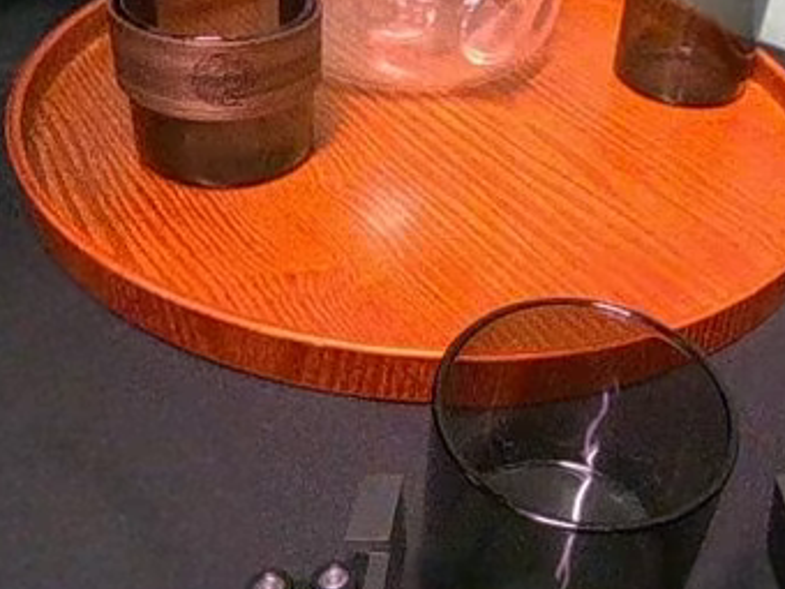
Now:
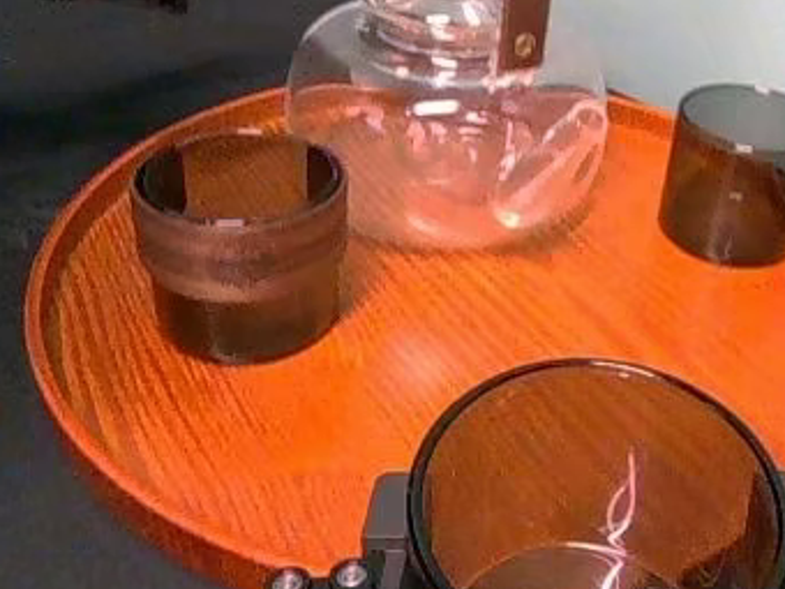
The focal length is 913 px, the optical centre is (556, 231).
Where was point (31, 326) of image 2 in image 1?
[13, 146]
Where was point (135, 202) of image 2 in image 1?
[112, 23]
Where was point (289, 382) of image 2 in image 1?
[273, 201]
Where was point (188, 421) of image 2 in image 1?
[178, 233]
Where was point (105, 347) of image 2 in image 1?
[88, 174]
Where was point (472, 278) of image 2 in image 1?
[439, 116]
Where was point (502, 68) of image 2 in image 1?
out of view
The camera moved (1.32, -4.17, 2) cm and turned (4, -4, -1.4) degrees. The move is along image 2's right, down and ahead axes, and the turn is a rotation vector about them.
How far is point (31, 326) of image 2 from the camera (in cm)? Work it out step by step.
In image 1: (13, 146)
Lens distortion: small
Without the rotation = (13, 146) rotated by (-4, 4, 1.4) degrees = (99, 200)
Shift in y = 200 − 326 = -126 px
Pixels from centre = 200 − 231 = -31 px
Depth = (focal length × move down − pixels from centre × move ahead) / shift = (913 × (-4.17) − (-31) × 2) / (-126) = (-3807.21 − (-62)) / (-126) = -3745.21 / (-126) = 29.7 cm
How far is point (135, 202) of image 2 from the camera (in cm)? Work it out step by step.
In image 1: (112, 23)
Lens distortion: small
Without the rotation = (112, 23) rotated by (-4, 4, 1.4) degrees = (198, 85)
Shift in y = 85 − 202 = -117 px
Pixels from centre = 85 − 231 = -146 px
Depth = (focal length × move down − pixels from centre × move ahead) / shift = (913 × (-4.17) − (-146) × 2) / (-117) = (-3807.21 − (-292)) / (-117) = -3515.21 / (-117) = 30.0 cm
